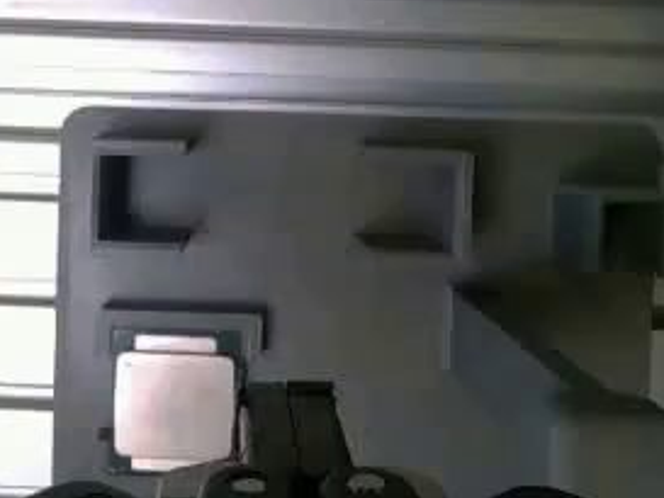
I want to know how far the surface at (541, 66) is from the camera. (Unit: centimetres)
35.9 centimetres
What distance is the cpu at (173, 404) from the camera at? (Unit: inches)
13.5 inches
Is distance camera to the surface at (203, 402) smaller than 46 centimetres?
yes
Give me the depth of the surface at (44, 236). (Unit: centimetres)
34.9 centimetres
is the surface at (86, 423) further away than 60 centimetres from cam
no
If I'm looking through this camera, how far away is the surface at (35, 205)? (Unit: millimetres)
347 millimetres
